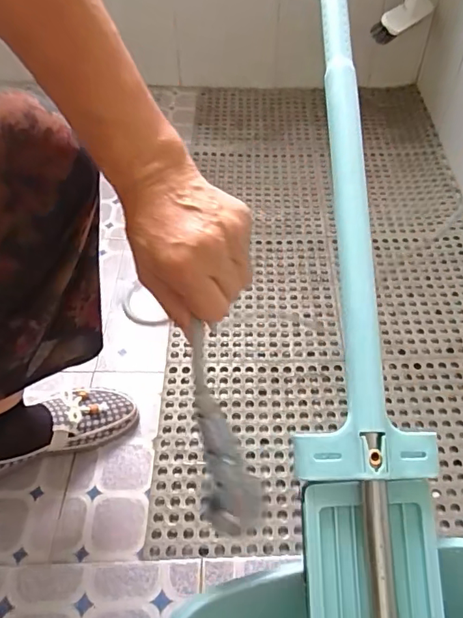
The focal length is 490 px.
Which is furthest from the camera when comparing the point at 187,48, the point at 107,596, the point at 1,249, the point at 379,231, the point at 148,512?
the point at 187,48

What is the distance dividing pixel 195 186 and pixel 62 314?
255 mm

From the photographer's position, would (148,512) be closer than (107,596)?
No

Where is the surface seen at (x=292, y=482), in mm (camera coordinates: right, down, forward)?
(86, 235, 652)

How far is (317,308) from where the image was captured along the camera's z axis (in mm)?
845

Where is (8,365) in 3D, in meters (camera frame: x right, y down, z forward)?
(-0.217, 0.057, 0.505)

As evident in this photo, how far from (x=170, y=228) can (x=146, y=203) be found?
0.087 feet

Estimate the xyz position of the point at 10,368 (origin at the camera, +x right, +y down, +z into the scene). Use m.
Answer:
(-0.219, 0.061, 0.515)

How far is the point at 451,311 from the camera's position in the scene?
2.702ft

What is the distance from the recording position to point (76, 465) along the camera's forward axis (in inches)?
27.14

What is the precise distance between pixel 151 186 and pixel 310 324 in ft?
1.74

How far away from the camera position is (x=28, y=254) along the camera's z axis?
0.40 meters

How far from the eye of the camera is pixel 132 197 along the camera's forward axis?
0.34 metres

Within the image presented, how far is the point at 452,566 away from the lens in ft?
1.38

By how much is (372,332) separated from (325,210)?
25.39 inches

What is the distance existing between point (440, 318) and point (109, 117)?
2.203ft

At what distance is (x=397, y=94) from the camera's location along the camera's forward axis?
50.81 inches

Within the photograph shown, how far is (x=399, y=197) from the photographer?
1023mm

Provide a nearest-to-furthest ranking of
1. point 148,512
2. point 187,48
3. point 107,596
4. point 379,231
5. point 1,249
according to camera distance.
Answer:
point 1,249, point 107,596, point 148,512, point 379,231, point 187,48

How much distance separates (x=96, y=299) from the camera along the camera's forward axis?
549 millimetres

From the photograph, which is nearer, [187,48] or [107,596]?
[107,596]

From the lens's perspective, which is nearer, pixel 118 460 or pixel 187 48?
pixel 118 460

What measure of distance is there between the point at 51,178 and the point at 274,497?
0.47m
